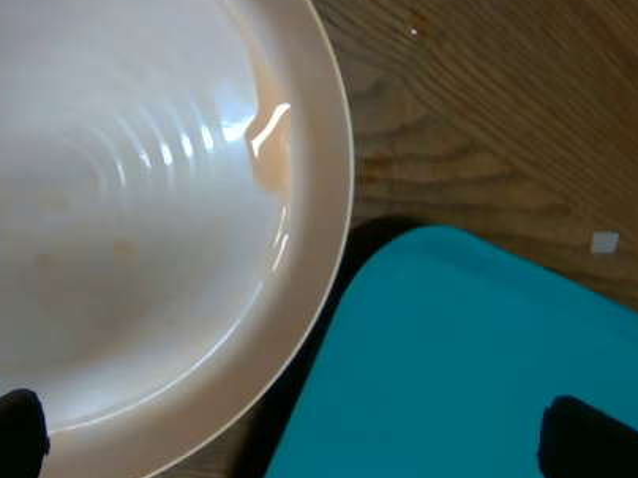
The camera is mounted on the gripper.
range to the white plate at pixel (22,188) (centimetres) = 15.2
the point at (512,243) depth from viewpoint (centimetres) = 27.4
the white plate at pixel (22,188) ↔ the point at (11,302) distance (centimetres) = 3.6
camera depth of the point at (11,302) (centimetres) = 15.7
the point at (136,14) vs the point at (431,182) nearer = point at (136,14)
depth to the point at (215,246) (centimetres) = 18.4
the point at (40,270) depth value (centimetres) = 15.9
